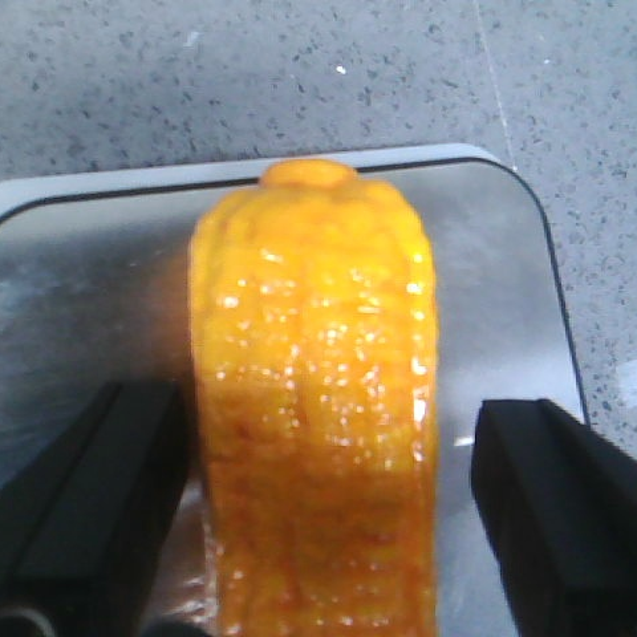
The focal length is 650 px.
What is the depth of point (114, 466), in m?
0.088
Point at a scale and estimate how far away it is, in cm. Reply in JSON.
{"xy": [56, 275], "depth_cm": 12.5}
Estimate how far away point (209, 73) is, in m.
0.179
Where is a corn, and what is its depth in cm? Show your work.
Position in the image: (312, 279)
Edge pixels: (197, 398), (433, 398)
Apparent span = 433 - 197 = 236 px
True span ≈ 3.8 cm
Distance from the camera = focal length × true span / apparent span = 650 × 3.8 / 236 = 10.5 cm
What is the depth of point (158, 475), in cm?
9.7
